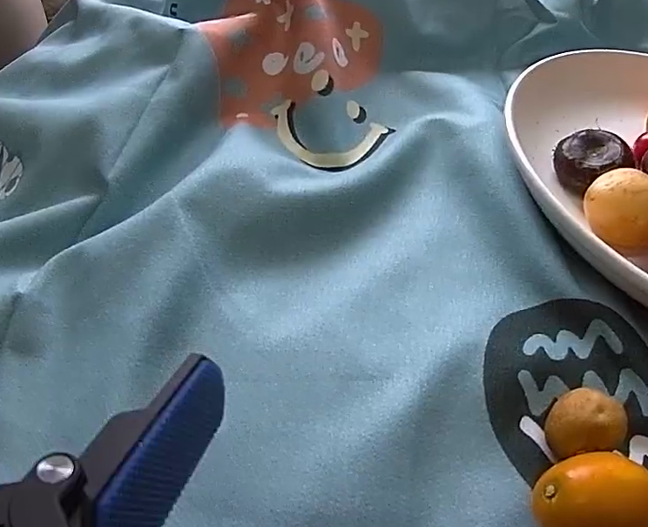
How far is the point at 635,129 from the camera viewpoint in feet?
0.965

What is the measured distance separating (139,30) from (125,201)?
124 millimetres

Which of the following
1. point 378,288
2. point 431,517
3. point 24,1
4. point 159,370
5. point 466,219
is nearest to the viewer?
point 431,517

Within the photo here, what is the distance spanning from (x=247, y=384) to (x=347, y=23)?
9.54 inches

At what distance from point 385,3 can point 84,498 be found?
0.342 metres

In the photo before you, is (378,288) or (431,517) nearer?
(431,517)

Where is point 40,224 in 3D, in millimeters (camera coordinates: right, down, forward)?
(-133, -14, 223)

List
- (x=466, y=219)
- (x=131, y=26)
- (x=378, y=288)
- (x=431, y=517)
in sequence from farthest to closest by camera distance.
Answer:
(x=131, y=26) → (x=466, y=219) → (x=378, y=288) → (x=431, y=517)

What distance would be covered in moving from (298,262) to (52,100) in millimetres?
173

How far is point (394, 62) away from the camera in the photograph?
0.337m

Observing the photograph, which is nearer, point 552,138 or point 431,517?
point 431,517

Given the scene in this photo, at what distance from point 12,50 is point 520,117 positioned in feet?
2.793

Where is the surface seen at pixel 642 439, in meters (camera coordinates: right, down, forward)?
(0.114, 0.070, 0.167)

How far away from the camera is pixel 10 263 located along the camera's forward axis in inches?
8.33

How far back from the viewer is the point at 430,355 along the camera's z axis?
19.2cm

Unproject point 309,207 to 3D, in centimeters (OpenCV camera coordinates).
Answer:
(-0.7, -2.5, 23.7)

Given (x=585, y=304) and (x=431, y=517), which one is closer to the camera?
(x=431, y=517)

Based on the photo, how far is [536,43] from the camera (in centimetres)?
35.0

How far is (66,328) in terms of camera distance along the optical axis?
20.1 cm

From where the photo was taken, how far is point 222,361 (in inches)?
7.67

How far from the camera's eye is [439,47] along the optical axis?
0.345 meters

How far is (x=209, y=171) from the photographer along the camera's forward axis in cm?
23.4

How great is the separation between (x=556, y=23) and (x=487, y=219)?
0.701 feet
